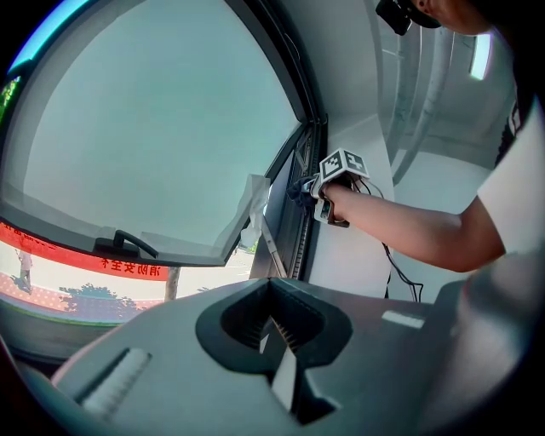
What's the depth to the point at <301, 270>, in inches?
approx. 15.3 inches
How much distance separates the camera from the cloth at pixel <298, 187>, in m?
approx. 0.406 meters
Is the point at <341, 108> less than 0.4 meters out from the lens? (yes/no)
no
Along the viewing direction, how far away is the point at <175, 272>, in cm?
approx. 316.8 centimeters
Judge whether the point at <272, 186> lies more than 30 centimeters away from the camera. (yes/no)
yes
